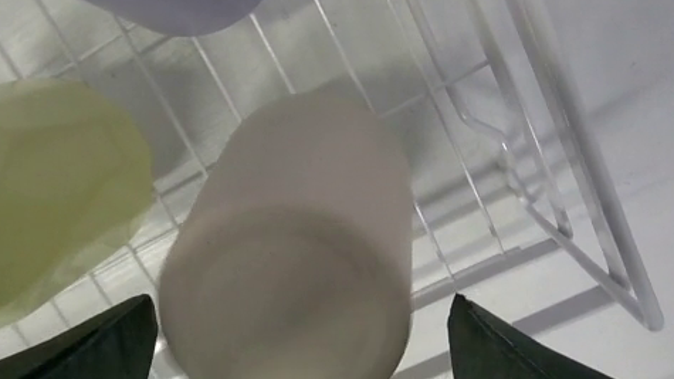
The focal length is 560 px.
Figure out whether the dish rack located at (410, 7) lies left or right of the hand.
Right

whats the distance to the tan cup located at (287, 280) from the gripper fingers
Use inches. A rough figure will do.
1 inch

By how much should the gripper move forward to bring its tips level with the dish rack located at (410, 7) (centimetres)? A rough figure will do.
18 centimetres

